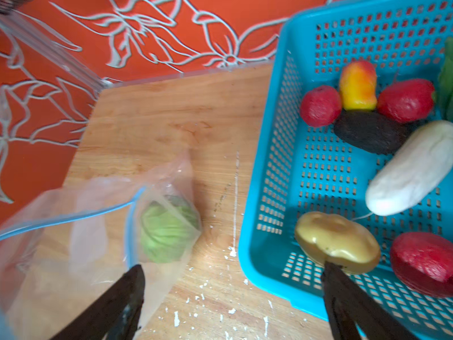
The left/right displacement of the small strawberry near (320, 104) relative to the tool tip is 5.2 inches right.
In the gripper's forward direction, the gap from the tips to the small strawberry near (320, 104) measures 8.9 inches.
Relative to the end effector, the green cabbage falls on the left.
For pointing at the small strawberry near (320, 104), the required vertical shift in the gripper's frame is up.
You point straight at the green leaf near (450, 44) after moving 10.5 inches right and 4.1 inches up.
